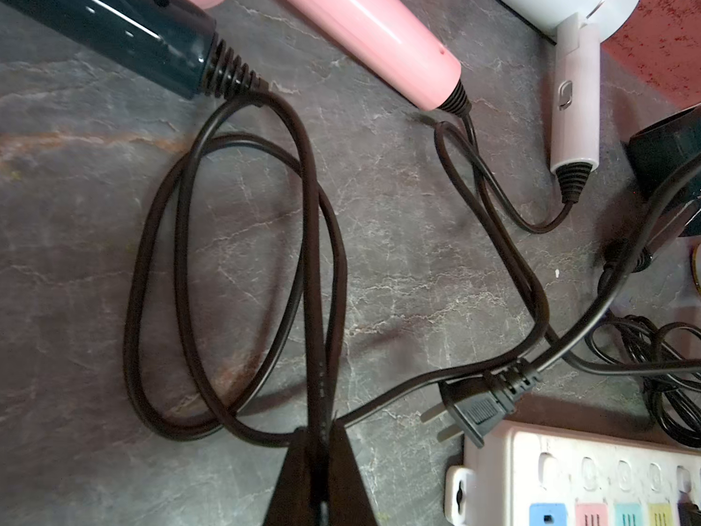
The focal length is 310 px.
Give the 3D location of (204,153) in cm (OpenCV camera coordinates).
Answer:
(-6.6, -4.7, 13.7)

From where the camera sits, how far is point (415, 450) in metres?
0.174

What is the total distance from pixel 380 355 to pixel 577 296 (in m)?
0.214

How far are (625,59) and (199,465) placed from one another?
67.0 centimetres

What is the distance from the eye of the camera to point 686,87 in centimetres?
54.4

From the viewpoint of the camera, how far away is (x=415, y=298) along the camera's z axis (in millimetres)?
193

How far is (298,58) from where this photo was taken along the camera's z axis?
6.94 inches

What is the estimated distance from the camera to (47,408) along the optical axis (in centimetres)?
9.7

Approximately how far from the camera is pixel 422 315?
0.635 feet

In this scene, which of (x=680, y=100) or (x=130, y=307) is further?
(x=680, y=100)

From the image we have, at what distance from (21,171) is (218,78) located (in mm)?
80

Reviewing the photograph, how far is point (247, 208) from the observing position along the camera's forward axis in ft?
0.479

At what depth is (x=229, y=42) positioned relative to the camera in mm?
155

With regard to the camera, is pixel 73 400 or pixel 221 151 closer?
pixel 73 400

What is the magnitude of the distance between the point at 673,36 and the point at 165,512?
684 mm

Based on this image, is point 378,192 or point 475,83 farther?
point 475,83

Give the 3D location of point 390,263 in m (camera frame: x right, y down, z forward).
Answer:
(0.022, 0.000, 0.187)

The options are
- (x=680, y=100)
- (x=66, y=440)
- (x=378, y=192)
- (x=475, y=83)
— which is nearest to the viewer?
(x=66, y=440)

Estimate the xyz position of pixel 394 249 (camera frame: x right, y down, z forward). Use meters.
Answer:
(0.025, -0.007, 0.191)

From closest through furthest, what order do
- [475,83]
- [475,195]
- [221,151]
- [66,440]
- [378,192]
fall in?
[66,440]
[221,151]
[378,192]
[475,195]
[475,83]

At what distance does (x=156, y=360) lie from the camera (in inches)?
4.56

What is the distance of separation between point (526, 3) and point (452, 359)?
30.4 centimetres

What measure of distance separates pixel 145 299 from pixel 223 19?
0.137 meters
